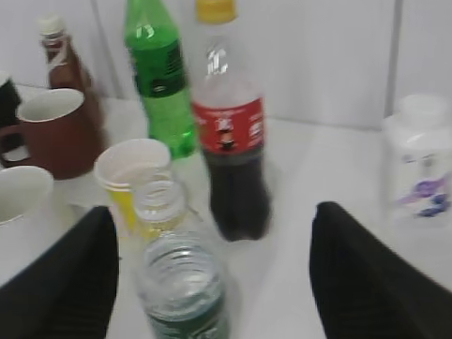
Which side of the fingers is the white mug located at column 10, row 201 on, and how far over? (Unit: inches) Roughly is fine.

left: 8

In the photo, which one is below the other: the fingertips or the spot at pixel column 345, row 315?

the spot at pixel column 345, row 315

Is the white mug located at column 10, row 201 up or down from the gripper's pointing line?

down

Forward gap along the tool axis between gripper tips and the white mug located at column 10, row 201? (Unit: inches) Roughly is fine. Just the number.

12

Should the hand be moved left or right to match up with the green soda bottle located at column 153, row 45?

left

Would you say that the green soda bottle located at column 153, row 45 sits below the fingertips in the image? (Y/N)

N

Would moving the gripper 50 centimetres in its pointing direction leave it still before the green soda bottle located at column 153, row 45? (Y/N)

N

